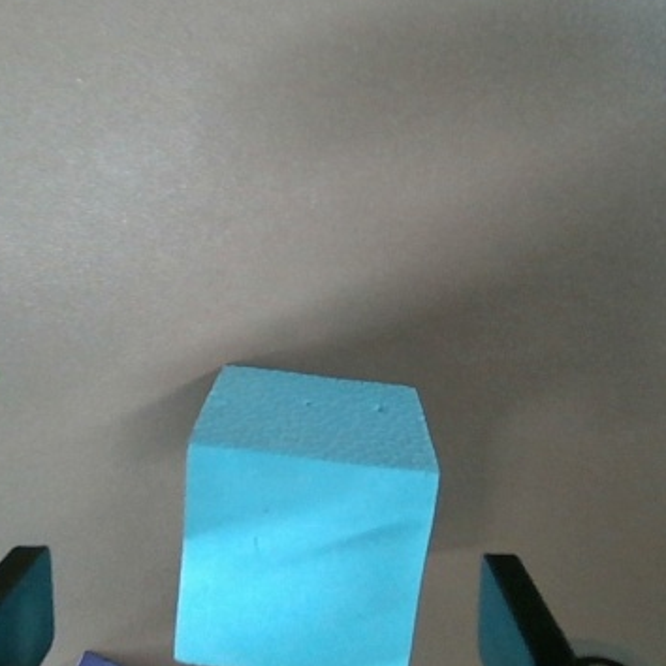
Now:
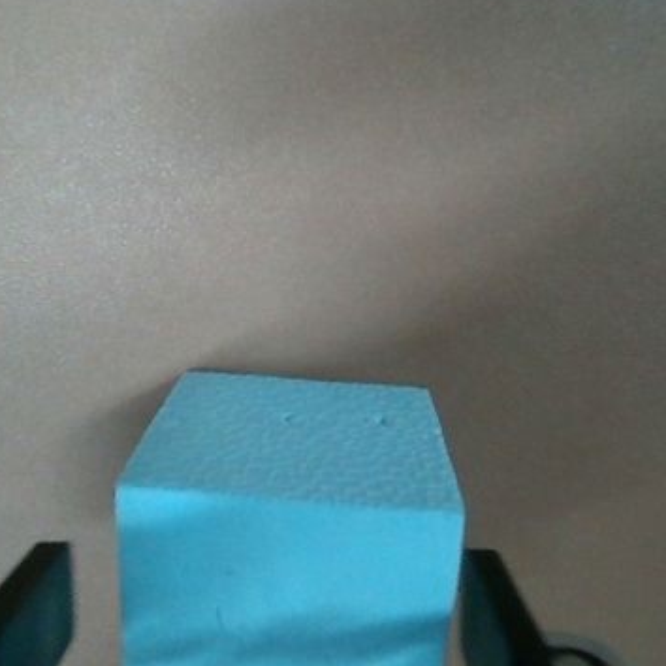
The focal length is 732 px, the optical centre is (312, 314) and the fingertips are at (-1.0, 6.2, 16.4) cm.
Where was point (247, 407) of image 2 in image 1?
[276, 394]
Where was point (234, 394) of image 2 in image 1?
[265, 384]
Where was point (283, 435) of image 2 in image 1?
[305, 415]
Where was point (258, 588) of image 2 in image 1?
[286, 522]
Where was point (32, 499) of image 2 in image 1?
[94, 464]
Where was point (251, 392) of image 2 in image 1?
[278, 383]
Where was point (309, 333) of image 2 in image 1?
[329, 328]
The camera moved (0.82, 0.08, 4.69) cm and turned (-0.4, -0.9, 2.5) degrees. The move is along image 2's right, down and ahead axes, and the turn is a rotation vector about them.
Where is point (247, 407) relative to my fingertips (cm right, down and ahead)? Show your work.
In image 1: (276, 394)
Lens distortion: small
With the camera's turn undone = (276, 394) rotated by (0.4, 0.9, -2.5) degrees = (291, 390)
Disparity in x = 291 - 247 = 44 px
Pixels from centre = 291 - 312 = -21 px
Depth = (focal length * move right - pixels from centre * move ahead) / disparity = (732 * 0.82 - (-21) * 4.69) / 44 = (600.24 - (-98.49)) / 44 = 698.73 / 44 = 15.9 cm
Right of the camera = (x - centre x) * depth / focal length = (247 - 312) * 15.9 / 732 = -1.4 cm
Down from the camera = (y - centre y) * depth / focal length = (407 - 314) * 15.9 / 732 = 2.0 cm
Offset = (right, down, depth) - fingertips = (-1.4, 2.0, 15.9) - (-1.0, 6.2, 16.4) = (-0.4, -4.2, -0.5) cm
If I closed now, would that point be between the fingertips? no
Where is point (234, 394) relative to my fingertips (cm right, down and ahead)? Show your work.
In image 1: (265, 384)
Lens distortion: small
With the camera's turn undone = (265, 384) rotated by (0.4, 0.9, -2.5) degrees = (280, 381)
Disparity in x = 280 - 234 = 46 px
Pixels from centre = 280 - 312 = -32 px
Depth = (focal length * move right - pixels from centre * move ahead) / disparity = (732 * 0.82 - (-32) * 4.69) / 46 = (600.24 - (-150.08)) / 46 = 750.32 / 46 = 16.3 cm
Right of the camera = (x - centre x) * depth / focal length = (234 - 312) * 16.3 / 732 = -1.7 cm
Down from the camera = (y - centre y) * depth / focal length = (394 - 314) * 16.3 / 732 = 1.8 cm
Offset = (right, down, depth) - fingertips = (-1.7, 1.8, 16.3) - (-1.0, 6.2, 16.4) = (-0.7, -4.4, -0.1) cm
If I closed now, would that point be between the fingertips? no
